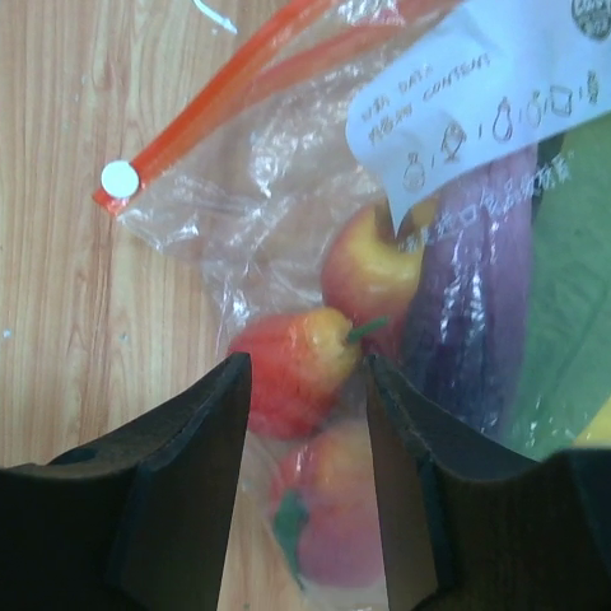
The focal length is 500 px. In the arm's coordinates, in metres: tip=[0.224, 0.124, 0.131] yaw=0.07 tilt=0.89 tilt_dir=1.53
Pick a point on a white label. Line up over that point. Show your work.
White label: pixel (508, 73)
Going straight down, the gripper lands at: (293, 351)
Error right in the picture ≈ 0.065 m
Error up in the picture ≈ 0.094 m
Picture right, in the arm's axes = (cos(yaw), sin(yaw)) = (cos(0.07), sin(0.07)) = (0.998, 0.070)
Picture up, in the arm's axes = (-sin(yaw), cos(yaw)) = (-0.070, 0.998)
Move = error right * picture right + error up * picture up = 0.065 * (0.998, 0.070) + 0.094 * (-0.070, 0.998) = (0.058, 0.098) m
Target = tip + move = (0.224, 0.124) + (0.058, 0.098) = (0.282, 0.222) m
Distance to move = sqrt(0.058^2 + 0.098^2) = 0.114 m
Lined up already (within 0.02 m)? 0.114 >= 0.02, so no
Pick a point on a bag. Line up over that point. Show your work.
Bag: pixel (435, 185)
Going straight down, the gripper lands at: (293, 351)
Error right in the picture ≈ 0.043 m
Error up in the picture ≈ 0.059 m
Picture right, in the arm's axes = (cos(yaw), sin(yaw)) = (cos(0.07), sin(0.07)) = (0.998, 0.070)
Picture up, in the arm's axes = (-sin(yaw), cos(yaw)) = (-0.070, 0.998)
Move = error right * picture right + error up * picture up = 0.043 * (0.998, 0.070) + 0.059 * (-0.070, 0.998) = (0.039, 0.062) m
Target = tip + move = (0.224, 0.124) + (0.039, 0.062) = (0.263, 0.186) m
Distance to move = sqrt(0.039^2 + 0.062^2) = 0.073 m
Lined up already (within 0.02 m)? 0.073 >= 0.02, so no
